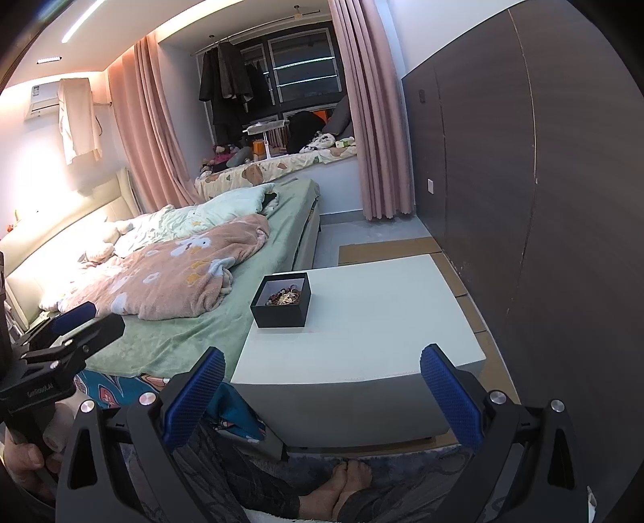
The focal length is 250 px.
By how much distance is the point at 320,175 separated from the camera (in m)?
1.98

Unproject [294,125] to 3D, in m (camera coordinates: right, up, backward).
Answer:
(-0.266, 1.431, -2.045)

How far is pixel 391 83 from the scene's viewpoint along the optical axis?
1.39 metres

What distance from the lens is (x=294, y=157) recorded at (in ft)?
6.31

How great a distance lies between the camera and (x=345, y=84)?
225.3 cm

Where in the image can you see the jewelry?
(285, 297)

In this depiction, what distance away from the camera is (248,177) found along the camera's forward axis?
201.3cm

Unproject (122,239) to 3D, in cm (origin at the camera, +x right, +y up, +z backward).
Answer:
(-135.9, 24.5, -127.3)

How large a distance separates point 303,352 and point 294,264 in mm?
670

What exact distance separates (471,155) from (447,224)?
1.738 ft

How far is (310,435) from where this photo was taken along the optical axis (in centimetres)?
51.5

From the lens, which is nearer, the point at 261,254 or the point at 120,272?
the point at 261,254

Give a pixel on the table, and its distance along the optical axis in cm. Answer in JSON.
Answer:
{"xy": [374, 317], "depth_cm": 49.3}

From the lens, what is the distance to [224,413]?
458 mm

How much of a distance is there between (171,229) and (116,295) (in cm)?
67.7

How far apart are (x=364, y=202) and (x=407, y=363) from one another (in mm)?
1738

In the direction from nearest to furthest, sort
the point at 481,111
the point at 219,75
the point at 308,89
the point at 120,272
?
the point at 481,111
the point at 120,272
the point at 219,75
the point at 308,89

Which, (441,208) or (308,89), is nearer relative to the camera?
(441,208)

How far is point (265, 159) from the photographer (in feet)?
6.52
